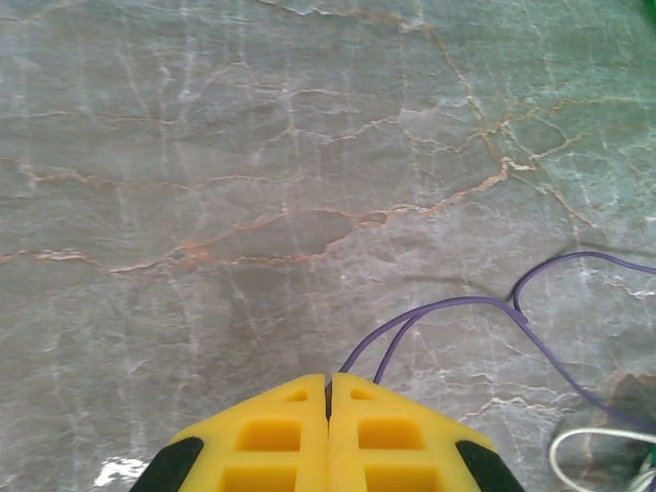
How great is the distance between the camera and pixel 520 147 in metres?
0.159

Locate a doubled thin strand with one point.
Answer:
(452, 303)

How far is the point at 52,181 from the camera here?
13.4 centimetres

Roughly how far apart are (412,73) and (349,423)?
5.29 inches

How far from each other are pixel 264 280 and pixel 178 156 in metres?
0.053

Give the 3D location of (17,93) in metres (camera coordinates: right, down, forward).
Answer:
(-0.103, -0.052, 0.135)

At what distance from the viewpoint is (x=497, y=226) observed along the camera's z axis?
6.10 inches

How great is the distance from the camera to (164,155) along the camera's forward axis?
140 millimetres

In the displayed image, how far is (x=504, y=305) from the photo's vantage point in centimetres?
15.2

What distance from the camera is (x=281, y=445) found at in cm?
7.3

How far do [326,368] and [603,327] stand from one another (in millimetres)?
111

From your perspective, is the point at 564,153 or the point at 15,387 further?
the point at 564,153

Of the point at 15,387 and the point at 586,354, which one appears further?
the point at 586,354

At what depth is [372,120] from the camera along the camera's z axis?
152mm

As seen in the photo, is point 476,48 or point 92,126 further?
point 476,48

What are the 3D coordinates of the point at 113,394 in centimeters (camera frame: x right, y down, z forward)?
(-6.8, 4.8, 13.0)

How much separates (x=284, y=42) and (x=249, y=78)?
2.0cm

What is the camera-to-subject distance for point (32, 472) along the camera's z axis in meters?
0.125
